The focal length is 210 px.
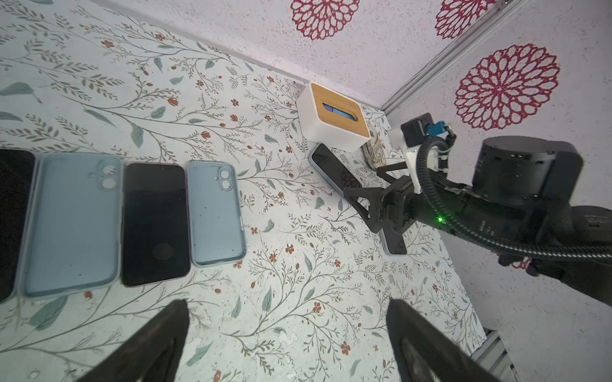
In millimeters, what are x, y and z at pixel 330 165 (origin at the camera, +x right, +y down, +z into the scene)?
(88, -50, 481)

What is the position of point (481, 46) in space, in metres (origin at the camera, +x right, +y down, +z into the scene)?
(0.565, -0.395, 0.635)

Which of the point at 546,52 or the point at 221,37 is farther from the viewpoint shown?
the point at 546,52

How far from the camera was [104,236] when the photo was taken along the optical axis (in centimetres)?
24.3

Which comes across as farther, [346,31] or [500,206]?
[346,31]

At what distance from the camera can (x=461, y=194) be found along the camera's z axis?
0.271 m

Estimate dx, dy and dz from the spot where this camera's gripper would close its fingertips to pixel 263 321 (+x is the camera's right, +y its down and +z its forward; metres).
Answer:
(-0.038, 0.118, 0.197)

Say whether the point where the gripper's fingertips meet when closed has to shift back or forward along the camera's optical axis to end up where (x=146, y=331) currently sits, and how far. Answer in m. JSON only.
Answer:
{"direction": "back", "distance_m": 0.024}

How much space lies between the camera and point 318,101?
48.7cm

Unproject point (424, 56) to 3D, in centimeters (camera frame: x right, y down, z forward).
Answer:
(43.2, -40.2, 69.2)

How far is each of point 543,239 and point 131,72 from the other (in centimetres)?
56.7

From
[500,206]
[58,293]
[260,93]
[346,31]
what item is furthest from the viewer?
[346,31]

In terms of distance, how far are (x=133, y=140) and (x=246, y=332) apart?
0.954 ft

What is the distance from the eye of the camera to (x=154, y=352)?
0.067m

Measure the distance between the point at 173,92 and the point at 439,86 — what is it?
813mm

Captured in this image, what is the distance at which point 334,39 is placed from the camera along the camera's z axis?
570 millimetres

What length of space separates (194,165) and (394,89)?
770 mm

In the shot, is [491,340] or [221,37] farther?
[491,340]

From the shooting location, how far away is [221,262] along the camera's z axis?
0.951 ft

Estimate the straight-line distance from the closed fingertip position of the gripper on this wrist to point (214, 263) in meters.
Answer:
0.226

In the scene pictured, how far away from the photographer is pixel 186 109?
1.211 feet

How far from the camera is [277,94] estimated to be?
51.1 cm

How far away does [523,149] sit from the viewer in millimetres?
213

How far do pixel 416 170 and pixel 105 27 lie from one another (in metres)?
0.529

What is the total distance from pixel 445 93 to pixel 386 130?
0.702 ft

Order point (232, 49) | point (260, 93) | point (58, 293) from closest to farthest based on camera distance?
point (58, 293) → point (260, 93) → point (232, 49)

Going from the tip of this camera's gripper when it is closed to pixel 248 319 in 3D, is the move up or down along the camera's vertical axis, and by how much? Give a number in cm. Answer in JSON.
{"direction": "down", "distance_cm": 11.1}
